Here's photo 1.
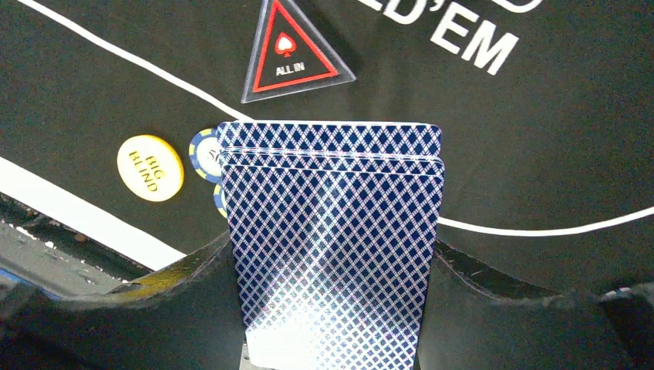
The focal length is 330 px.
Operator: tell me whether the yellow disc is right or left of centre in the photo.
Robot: left
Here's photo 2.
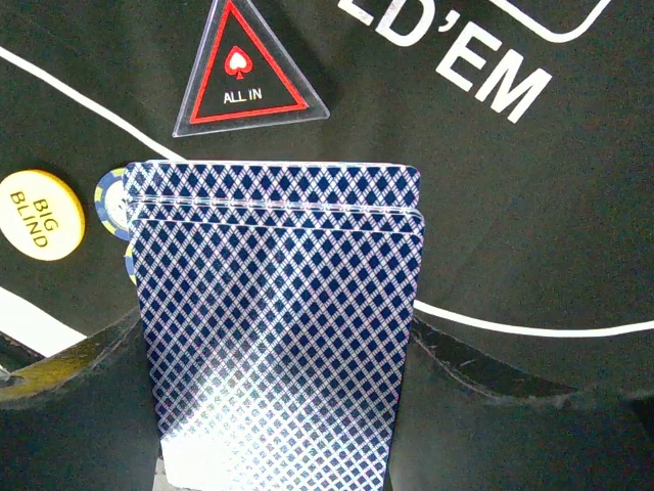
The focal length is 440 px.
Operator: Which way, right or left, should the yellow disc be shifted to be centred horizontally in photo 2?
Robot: right
